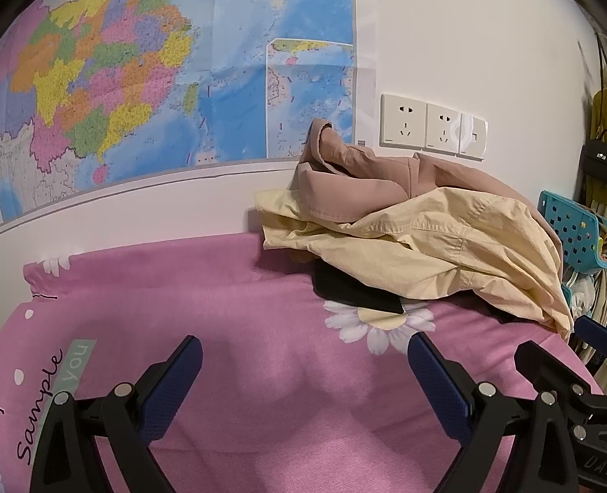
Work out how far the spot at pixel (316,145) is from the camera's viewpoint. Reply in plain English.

The camera sees the spot at pixel (316,145) at a depth of 335mm.

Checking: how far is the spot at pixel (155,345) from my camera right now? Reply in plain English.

The estimated depth of the spot at pixel (155,345) from the camera is 243mm.

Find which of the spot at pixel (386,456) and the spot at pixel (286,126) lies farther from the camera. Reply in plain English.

Of the spot at pixel (386,456) and the spot at pixel (286,126), the more remote from the camera is the spot at pixel (286,126).

